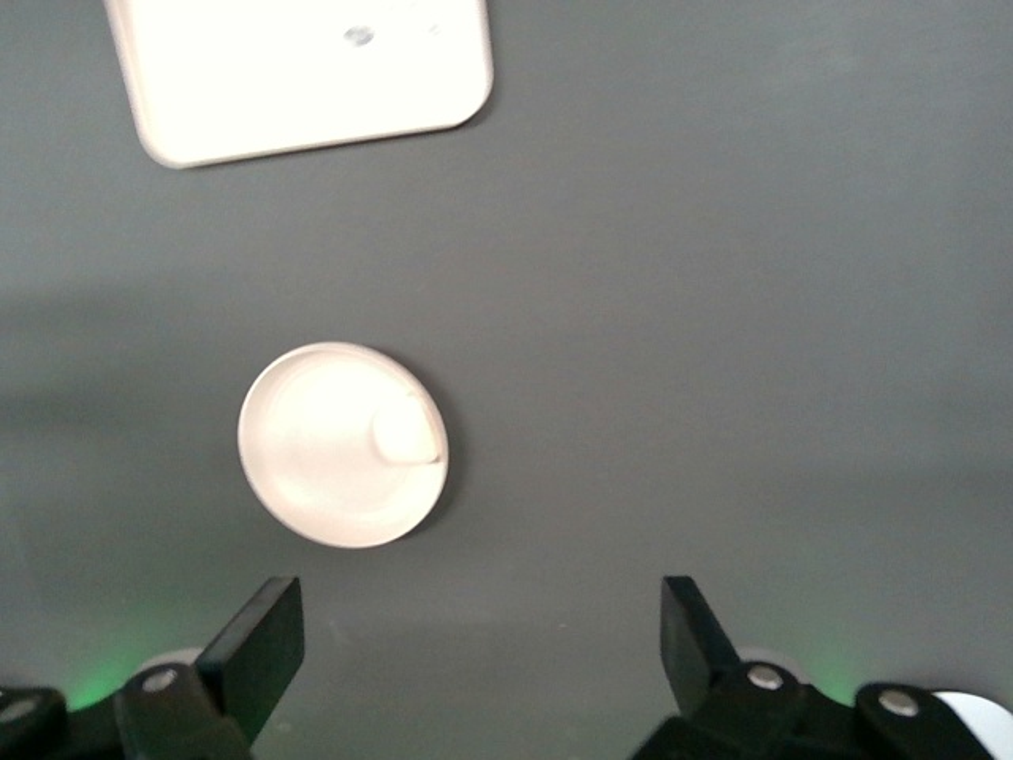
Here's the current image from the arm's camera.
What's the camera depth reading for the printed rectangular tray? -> 49.8 cm
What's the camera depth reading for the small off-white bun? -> 55.3 cm
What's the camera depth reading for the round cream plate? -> 57.9 cm
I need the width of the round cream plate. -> 19.6 cm
